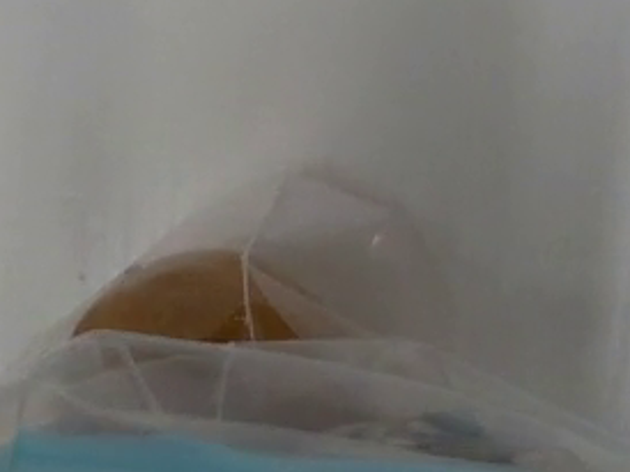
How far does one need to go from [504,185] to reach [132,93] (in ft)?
0.28

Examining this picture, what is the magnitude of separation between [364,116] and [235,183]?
31 mm

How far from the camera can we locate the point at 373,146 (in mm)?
182

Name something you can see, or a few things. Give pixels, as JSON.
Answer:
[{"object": "zip-top bag", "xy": [235, 440]}]

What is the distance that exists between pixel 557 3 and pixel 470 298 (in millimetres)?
57

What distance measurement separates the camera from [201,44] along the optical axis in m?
0.20

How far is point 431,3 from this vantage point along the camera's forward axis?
0.586 ft

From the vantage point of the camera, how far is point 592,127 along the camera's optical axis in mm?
168

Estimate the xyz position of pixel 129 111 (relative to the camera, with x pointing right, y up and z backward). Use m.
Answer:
(-0.041, 0.027, -0.200)

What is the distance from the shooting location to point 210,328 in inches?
6.11

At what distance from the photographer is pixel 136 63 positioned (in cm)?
20.0

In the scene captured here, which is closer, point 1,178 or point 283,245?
point 283,245

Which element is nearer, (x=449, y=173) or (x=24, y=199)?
(x=449, y=173)

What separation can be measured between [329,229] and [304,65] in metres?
0.03

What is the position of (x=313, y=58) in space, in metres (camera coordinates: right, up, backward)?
(0.000, 0.036, -0.186)

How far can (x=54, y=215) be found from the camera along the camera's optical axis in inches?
8.14

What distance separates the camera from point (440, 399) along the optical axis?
170mm

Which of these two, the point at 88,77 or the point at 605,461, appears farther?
the point at 88,77
